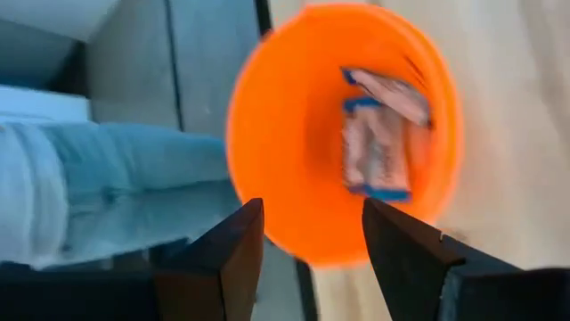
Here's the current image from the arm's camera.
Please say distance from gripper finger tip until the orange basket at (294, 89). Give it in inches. 5.4 in
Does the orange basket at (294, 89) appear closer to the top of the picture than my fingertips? yes
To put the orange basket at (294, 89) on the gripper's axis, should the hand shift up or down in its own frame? up
